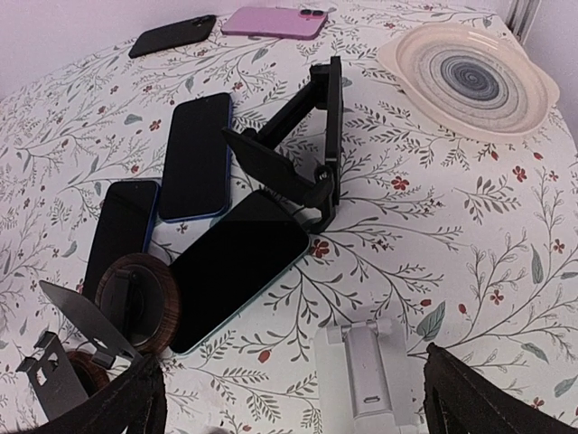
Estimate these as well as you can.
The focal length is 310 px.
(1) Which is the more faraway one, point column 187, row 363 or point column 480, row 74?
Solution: Point column 480, row 74
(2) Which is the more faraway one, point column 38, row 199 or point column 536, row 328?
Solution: Point column 38, row 199
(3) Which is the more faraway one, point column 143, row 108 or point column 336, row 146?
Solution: Point column 143, row 108
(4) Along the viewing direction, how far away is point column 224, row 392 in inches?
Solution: 8.1 inches
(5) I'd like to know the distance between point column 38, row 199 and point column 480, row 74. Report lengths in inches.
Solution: 23.0 inches
